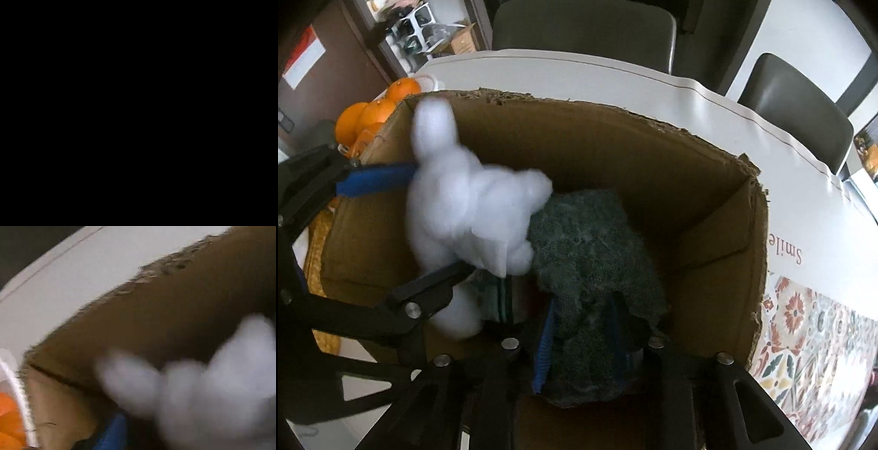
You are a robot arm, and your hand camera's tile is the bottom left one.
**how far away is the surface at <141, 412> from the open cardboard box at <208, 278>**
Approximately 9.0 cm.

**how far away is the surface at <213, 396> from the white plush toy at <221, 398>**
Approximately 0.4 cm.

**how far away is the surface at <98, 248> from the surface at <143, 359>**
Approximately 26.4 cm.

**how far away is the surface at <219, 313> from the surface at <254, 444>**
Approximately 8.2 cm.

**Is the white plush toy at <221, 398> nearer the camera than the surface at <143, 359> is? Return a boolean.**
True

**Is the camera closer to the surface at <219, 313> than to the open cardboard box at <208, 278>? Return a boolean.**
False

